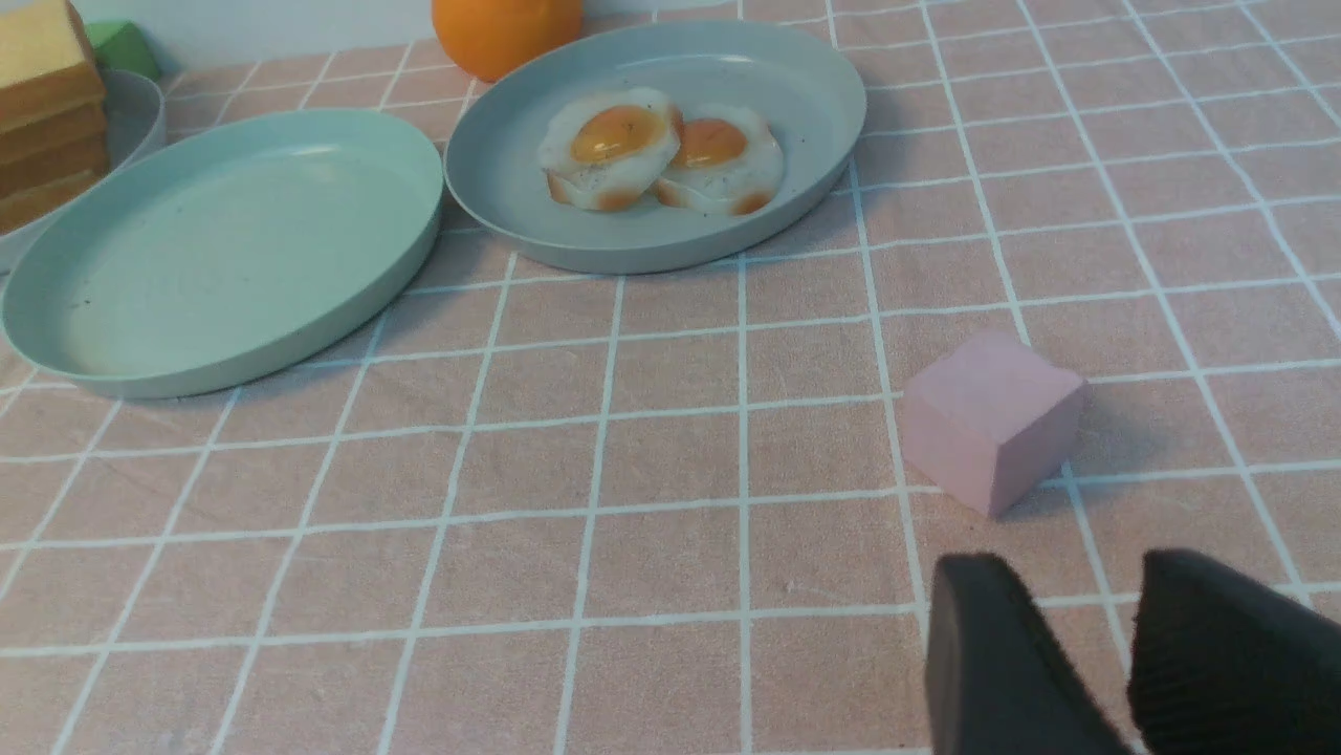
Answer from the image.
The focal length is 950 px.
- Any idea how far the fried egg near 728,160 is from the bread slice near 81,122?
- Approximately 309mm.
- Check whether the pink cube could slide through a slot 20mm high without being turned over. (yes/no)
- No
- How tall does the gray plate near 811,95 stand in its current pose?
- It's 16mm tall.
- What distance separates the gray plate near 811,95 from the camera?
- Around 442mm.
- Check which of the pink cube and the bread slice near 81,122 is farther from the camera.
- The bread slice is the farther one.
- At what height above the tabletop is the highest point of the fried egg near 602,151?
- Its top is 17mm up.
